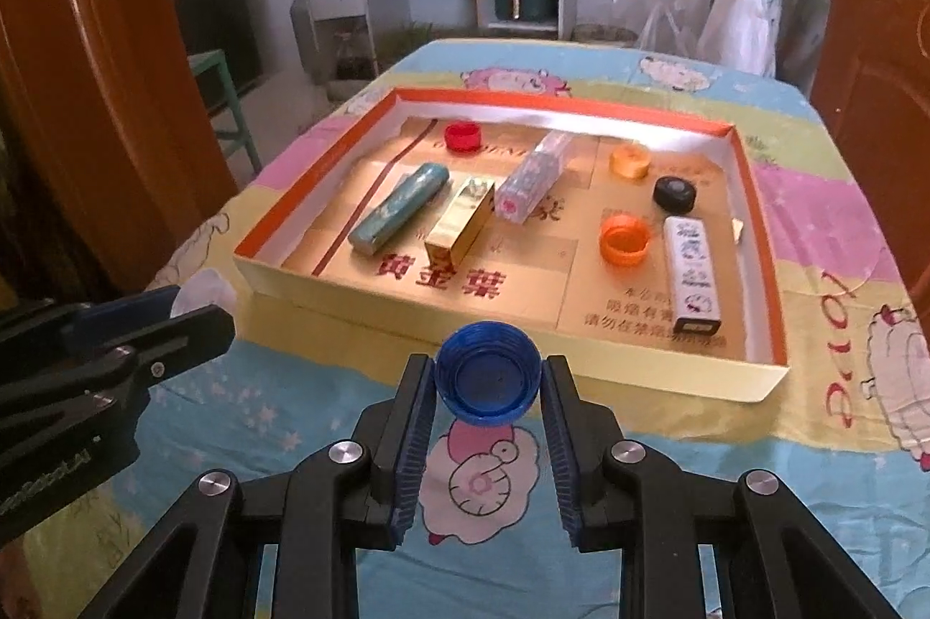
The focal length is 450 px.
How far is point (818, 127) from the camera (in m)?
0.388
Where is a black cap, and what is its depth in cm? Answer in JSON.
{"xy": [673, 193], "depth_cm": 27.1}
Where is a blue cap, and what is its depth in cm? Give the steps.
Position in the image: (489, 365)
Endpoints: (488, 321), (488, 425)
Apparent size = 425 − 321 = 104 px
Real size ≈ 2.9 cm
Depth = focal length × real size / apparent size = 450 × 2.9 / 104 = 12.5 cm
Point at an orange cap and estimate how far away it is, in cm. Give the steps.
Position in the image: (625, 235)
Endpoints: (599, 237), (649, 243)
Apparent size = √((649 − 599)² + (243 − 237)²) = 50 px
Real size ≈ 2.9 cm
Depth = focal length × real size / apparent size = 450 × 2.9 / 50 = 26.1 cm
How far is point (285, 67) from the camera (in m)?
2.521
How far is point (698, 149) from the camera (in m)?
0.325
